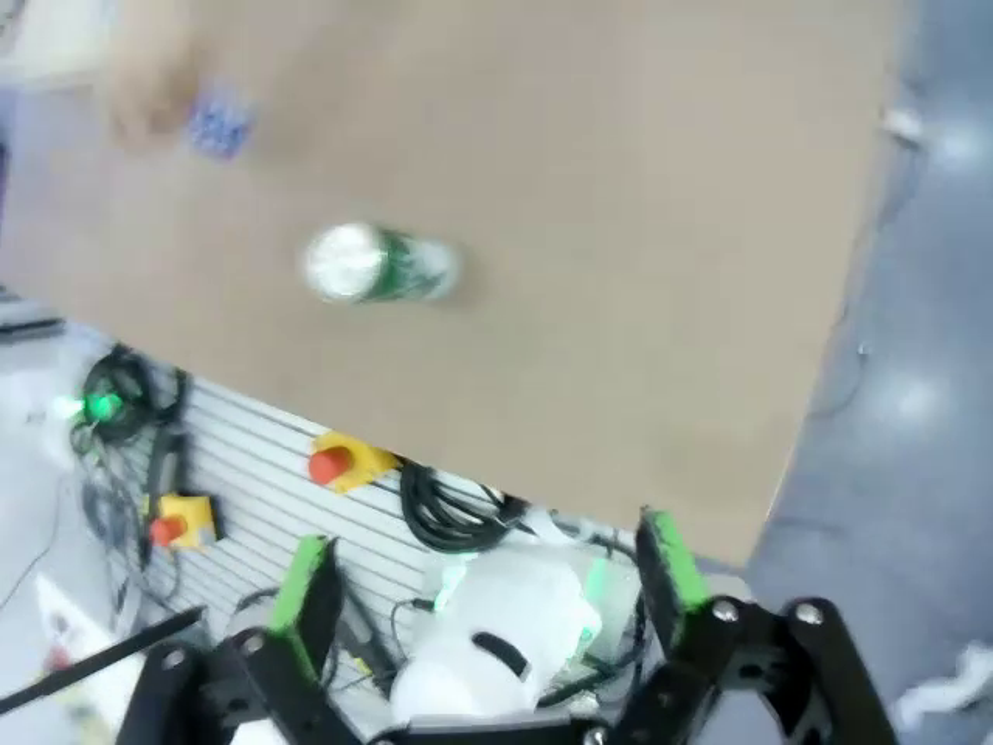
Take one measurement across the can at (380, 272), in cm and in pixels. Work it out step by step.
Physical size: about 4.7 cm
Edge pixels: (380, 227), (380, 300)
Apparent size = 300 - 227 = 73 px
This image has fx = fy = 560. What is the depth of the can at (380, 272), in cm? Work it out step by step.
Distance from the camera = focal length * physical size / apparent size = 560 * 4.7 / 73 = 36.1 cm
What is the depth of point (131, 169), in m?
0.554
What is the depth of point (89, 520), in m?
0.874
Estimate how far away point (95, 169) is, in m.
0.576
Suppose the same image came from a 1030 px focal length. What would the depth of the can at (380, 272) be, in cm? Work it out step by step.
Distance from the camera = focal length * physical size / apparent size = 1030 * 4.7 / 73 = 66.3 cm
